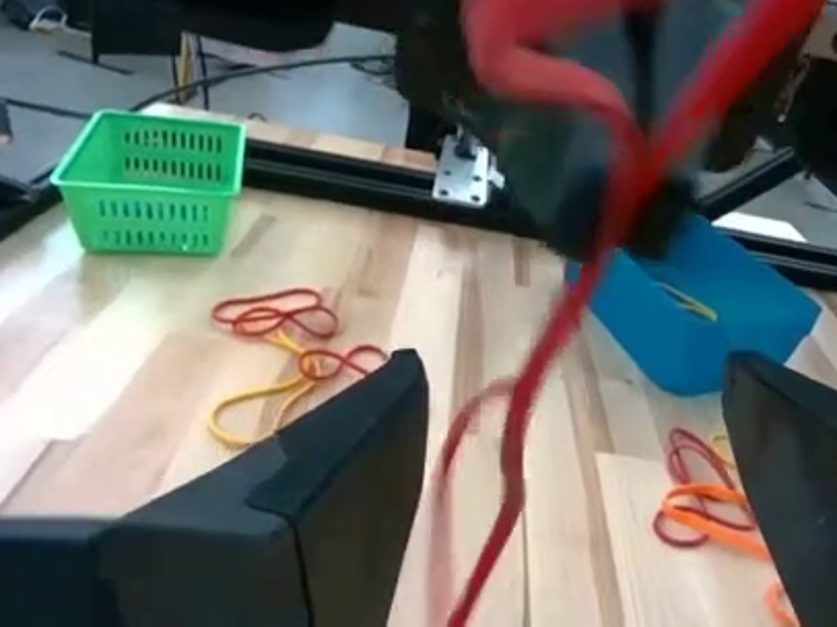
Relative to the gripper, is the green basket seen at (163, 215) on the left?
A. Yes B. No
A
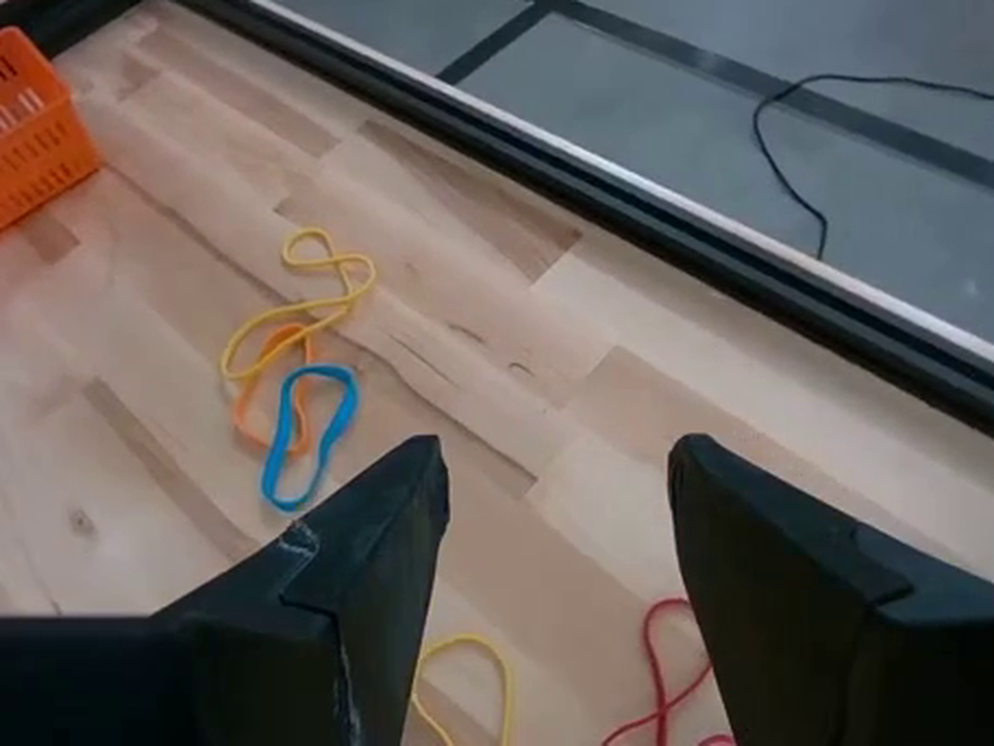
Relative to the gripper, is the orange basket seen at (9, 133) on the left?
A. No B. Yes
B
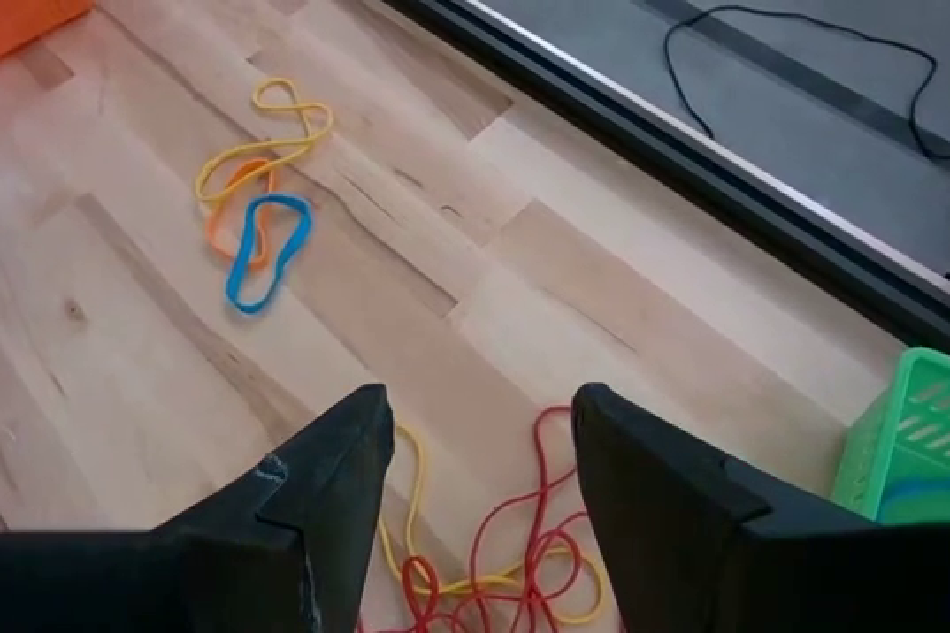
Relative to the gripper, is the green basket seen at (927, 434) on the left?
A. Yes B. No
B
